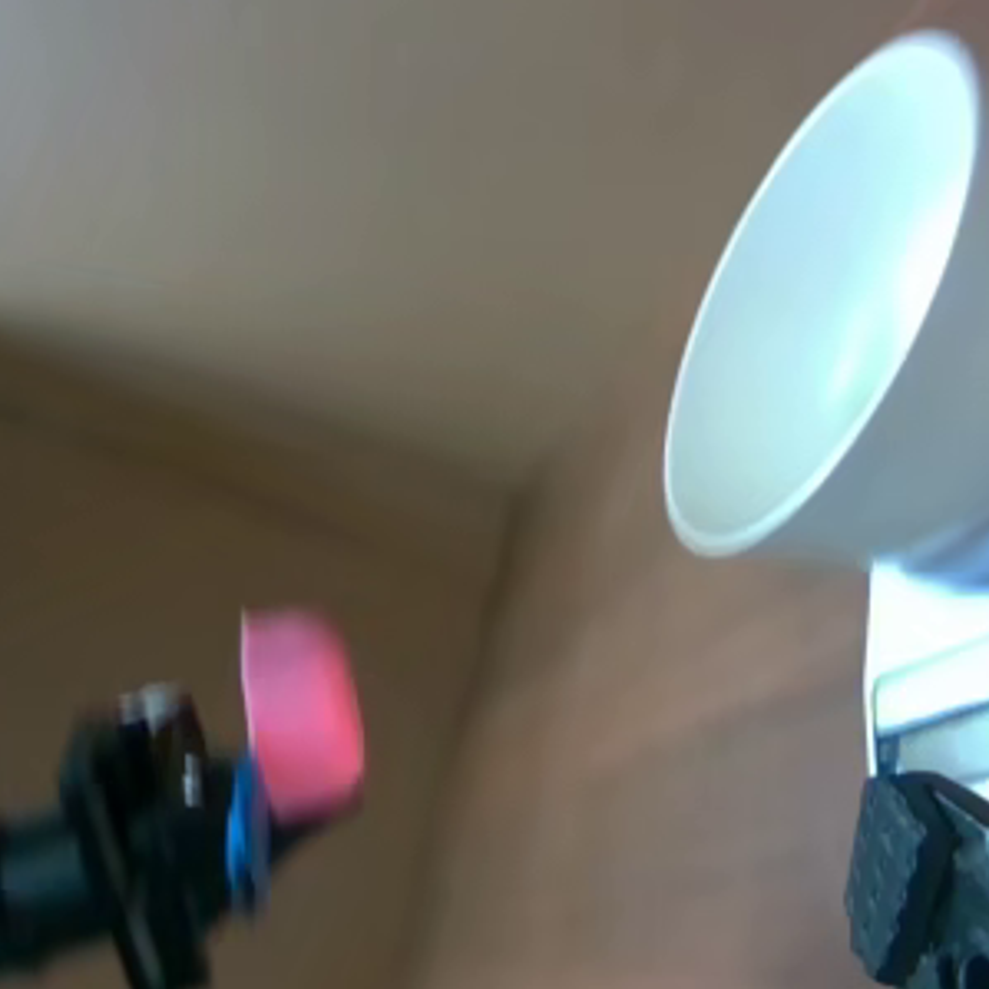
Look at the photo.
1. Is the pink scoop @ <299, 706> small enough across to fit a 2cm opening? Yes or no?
no
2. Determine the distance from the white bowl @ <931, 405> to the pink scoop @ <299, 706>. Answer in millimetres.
~224mm
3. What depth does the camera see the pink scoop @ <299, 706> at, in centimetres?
Somewhere near 37.7cm.
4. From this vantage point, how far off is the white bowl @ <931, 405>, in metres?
I'd estimate 0.263m.
